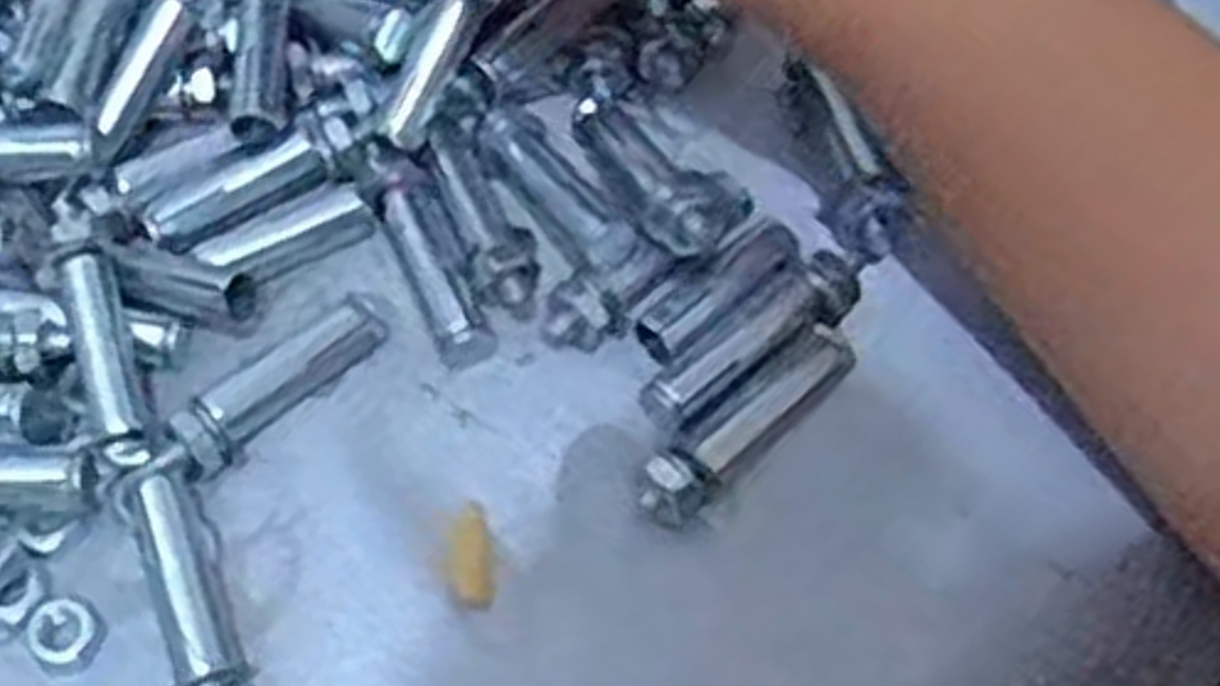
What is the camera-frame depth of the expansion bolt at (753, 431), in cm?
30.9
